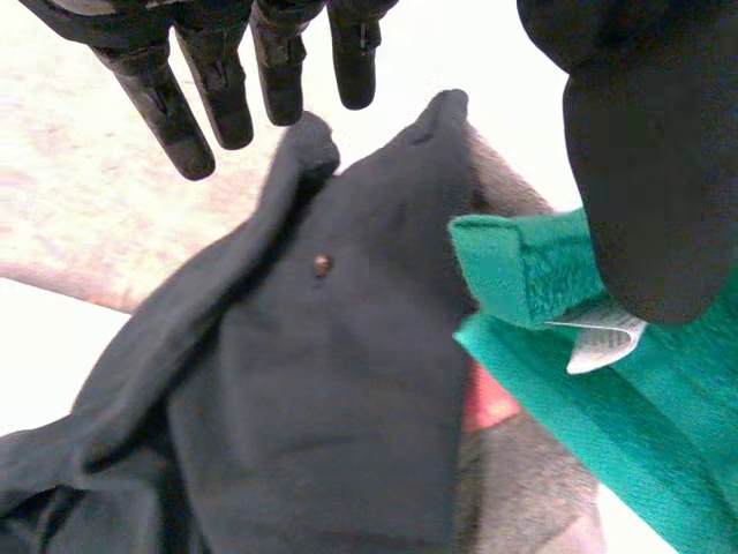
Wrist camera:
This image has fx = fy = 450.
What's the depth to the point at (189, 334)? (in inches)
10.4 inches

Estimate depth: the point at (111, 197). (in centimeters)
49.9 centimeters

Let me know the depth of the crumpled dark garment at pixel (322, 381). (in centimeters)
21.9 centimeters

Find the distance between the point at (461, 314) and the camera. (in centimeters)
20.6 centimeters

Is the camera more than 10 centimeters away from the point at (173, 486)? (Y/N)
Y

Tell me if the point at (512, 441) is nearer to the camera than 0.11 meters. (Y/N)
N

